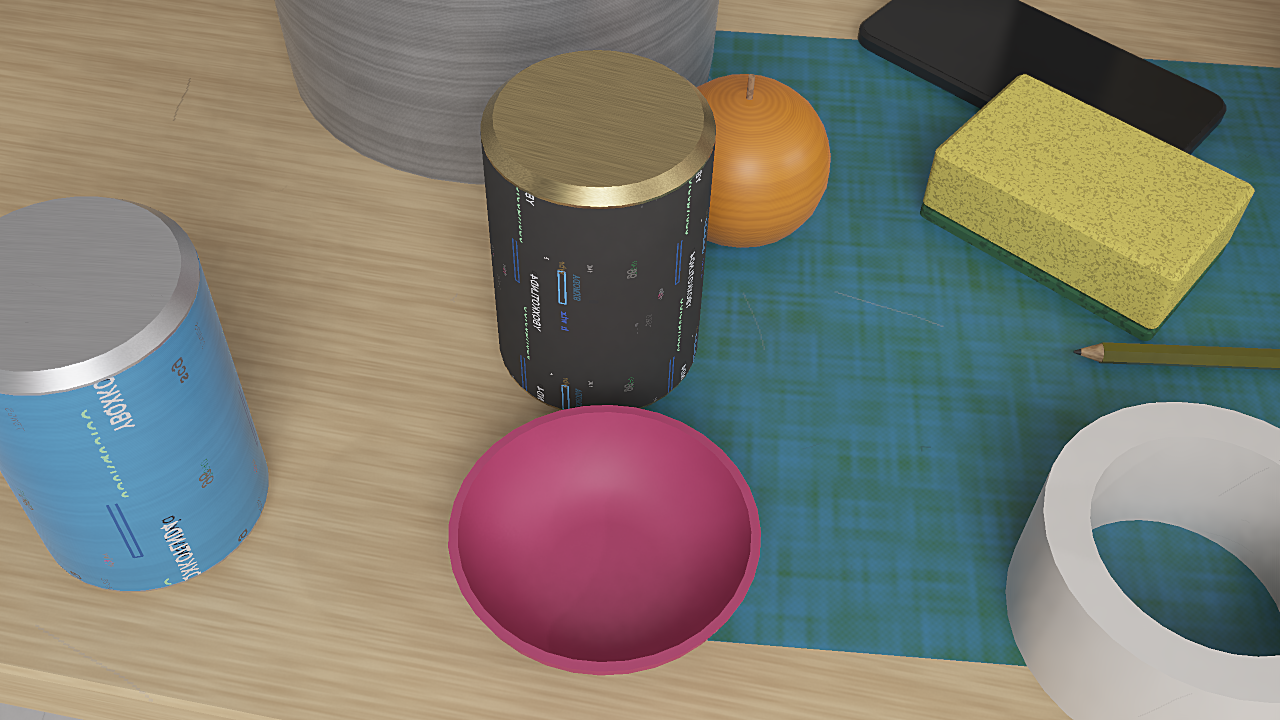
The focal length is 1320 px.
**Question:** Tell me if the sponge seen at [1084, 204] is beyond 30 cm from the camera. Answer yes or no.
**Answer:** Yes

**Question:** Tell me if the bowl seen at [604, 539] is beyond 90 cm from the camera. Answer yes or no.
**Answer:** No

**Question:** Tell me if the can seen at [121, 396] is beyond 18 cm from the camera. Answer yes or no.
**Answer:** Yes

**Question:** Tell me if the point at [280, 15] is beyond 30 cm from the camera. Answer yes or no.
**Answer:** Yes

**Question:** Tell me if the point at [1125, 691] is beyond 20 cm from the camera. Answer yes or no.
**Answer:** Yes

